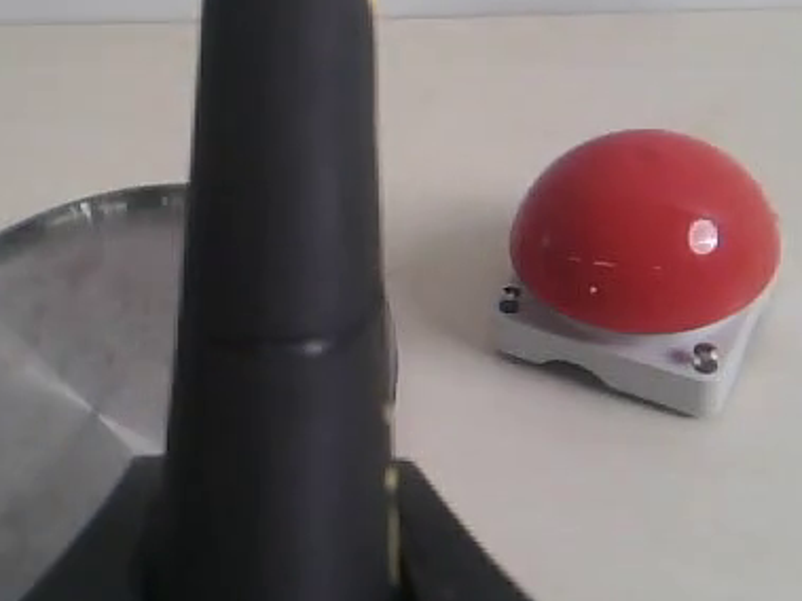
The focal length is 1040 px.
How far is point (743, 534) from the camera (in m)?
0.336
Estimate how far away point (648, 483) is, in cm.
35.7
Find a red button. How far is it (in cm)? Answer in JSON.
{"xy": [644, 233], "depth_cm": 35.0}
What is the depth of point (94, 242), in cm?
51.9
